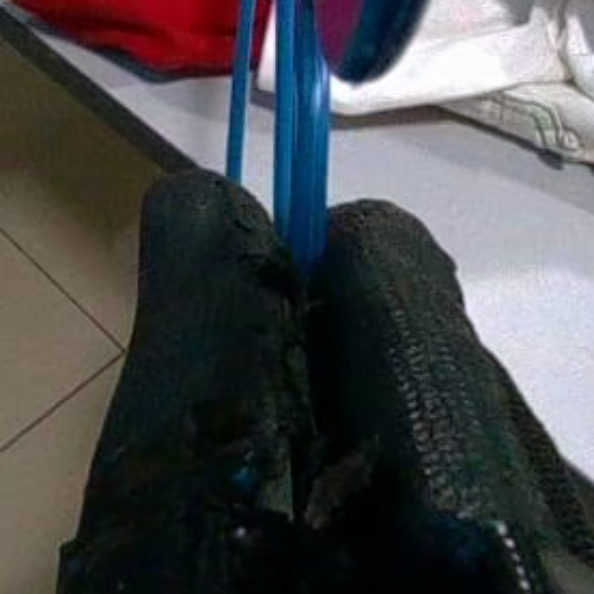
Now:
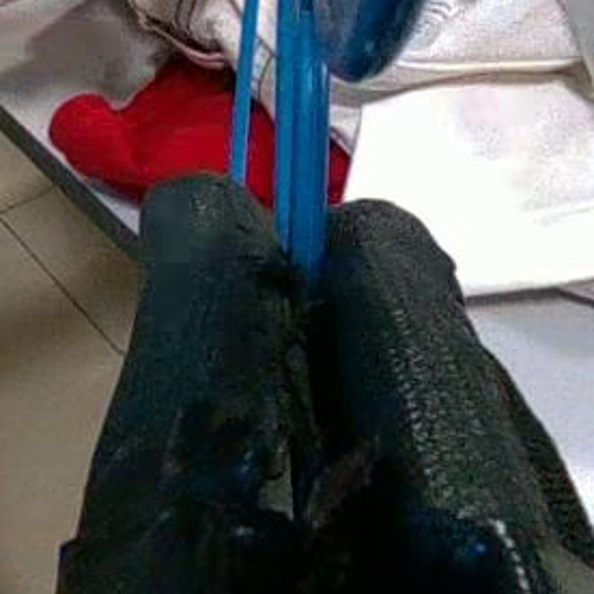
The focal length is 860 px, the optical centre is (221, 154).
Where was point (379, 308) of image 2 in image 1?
on the gripper
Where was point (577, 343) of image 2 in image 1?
[461, 155]
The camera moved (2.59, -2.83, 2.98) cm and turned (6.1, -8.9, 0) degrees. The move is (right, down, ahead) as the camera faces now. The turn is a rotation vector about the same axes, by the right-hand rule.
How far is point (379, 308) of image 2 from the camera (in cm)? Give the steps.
Match in image 1: it moves with the camera, so can't triangulate
Estimated depth ≈ 7.1 cm
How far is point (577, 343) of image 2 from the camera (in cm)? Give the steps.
Match in image 1: (461, 155)
Lens distortion: small
Corrected for the turn = (461, 155) rotated by (-6.1, 8.9, 0) degrees = (615, 250)
Parallax in y = 250 - 343 = -93 px
Pixels from centre = 250 - 154 = 96 px
Depth = (focal length × move down - pixels from centre × move ahead) / parallax = (860 × (-2.83) - 96 × 2.98) / (-93) = (-2433.8 - 286.08) / (-93) = -2719.88 / (-93) = 29.2 cm
